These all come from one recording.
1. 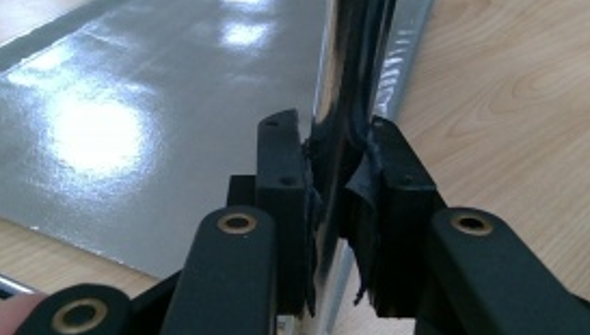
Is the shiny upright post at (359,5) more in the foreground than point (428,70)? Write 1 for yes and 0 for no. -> 1
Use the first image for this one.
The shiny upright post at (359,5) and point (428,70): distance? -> Roughly 11.1 in.
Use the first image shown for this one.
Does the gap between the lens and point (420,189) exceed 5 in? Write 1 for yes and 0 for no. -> 0
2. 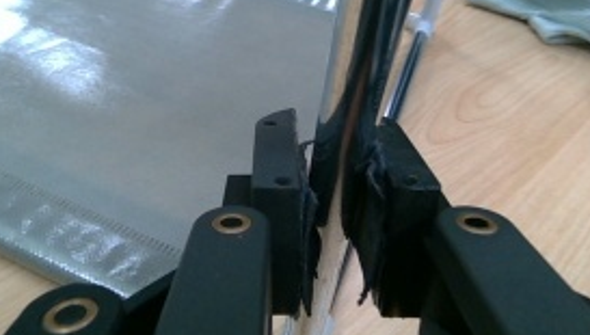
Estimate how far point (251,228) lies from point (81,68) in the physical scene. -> Roughly 8.6 in.
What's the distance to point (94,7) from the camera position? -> Roughly 11.7 in.
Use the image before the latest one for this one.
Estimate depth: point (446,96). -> Roughly 12.3 in.
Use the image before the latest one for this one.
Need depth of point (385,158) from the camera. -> Roughly 3.5 in.
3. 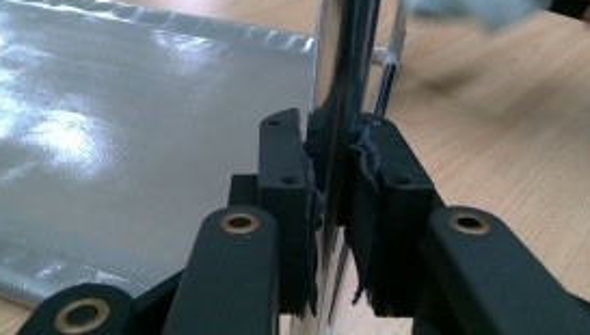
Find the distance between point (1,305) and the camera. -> Roughly 6.6 in.
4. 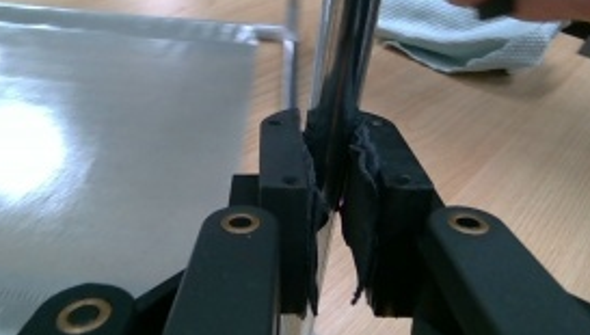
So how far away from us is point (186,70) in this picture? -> Roughly 12.2 in.
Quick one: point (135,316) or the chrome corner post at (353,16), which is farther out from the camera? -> The chrome corner post at (353,16).
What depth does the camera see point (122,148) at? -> Roughly 9.5 in.
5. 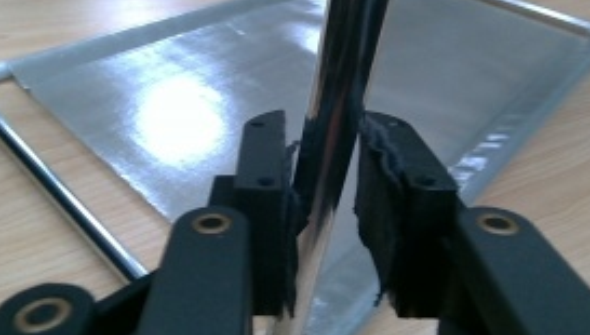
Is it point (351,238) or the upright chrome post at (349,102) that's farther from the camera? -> Point (351,238).
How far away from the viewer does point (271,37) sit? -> Roughly 15.0 in.
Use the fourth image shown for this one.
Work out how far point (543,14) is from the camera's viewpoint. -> Roughly 10.2 in.
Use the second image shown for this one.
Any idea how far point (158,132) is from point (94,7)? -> Roughly 5.3 in.
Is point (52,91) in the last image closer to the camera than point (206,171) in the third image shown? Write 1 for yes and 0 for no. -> 0
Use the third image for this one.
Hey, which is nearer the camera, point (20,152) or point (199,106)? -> Point (20,152).
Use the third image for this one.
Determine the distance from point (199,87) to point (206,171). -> Roughly 3.4 in.
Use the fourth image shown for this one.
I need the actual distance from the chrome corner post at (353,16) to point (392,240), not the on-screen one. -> Roughly 1.5 in.
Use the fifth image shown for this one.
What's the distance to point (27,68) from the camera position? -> Roughly 12.0 in.
